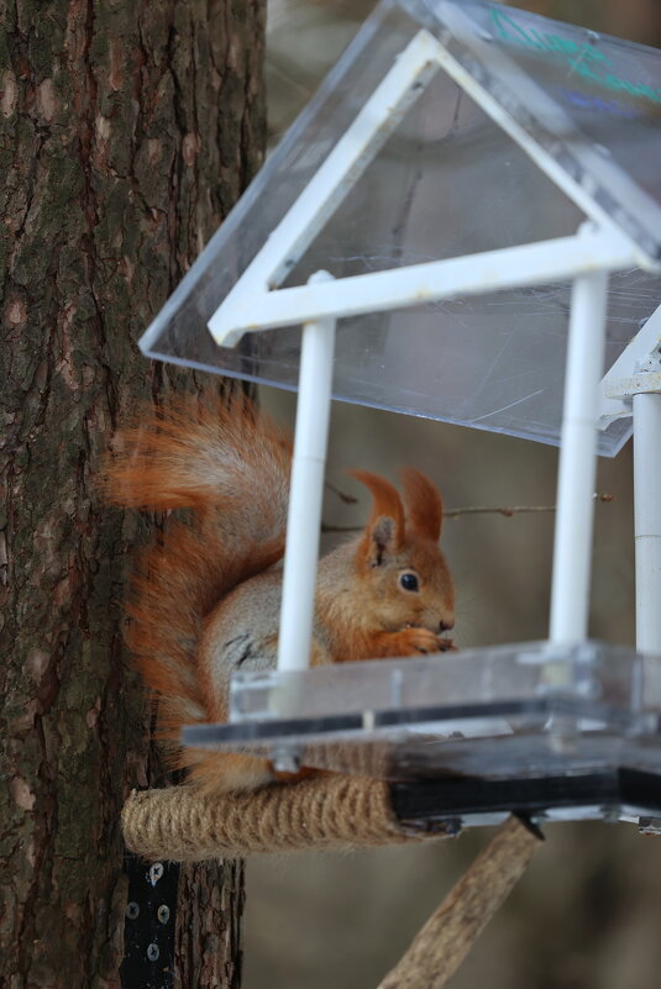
width of the thin twig at [475, 511] in scene: 0.004 metres
distance from camera to the thin twig at [475, 511]: 1.275 metres
spatial distance the rope wrapping on perch at [263, 819] to the thin twig at [475, 511]: 0.327 metres
